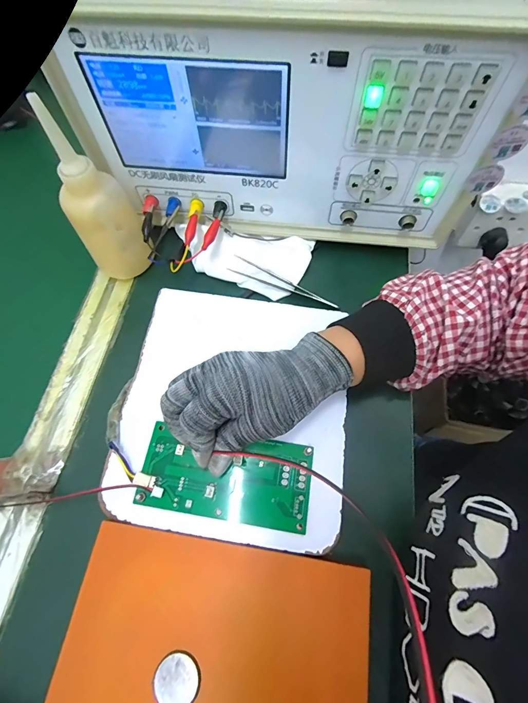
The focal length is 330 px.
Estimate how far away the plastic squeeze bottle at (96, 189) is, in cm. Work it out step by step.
Endpoints: (27, 93), (141, 274)
Actual size ≈ 19.7 cm
Apparent size = sqrt((141 - 27)^2 + (274 - 93)^2) = 214 px
Depth = focal length * actual size / apparent size = 330 * 19.7 / 214 = 30.4 cm
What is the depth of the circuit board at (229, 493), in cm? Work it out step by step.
Endpoints: (143, 463), (309, 492)
Actual size ≈ 13.5 cm
Apparent size = sqrt((309 - 143)^2 + (492 - 463)^2) = 169 px
Depth = focal length * actual size / apparent size = 330 * 13.5 / 169 = 26.4 cm
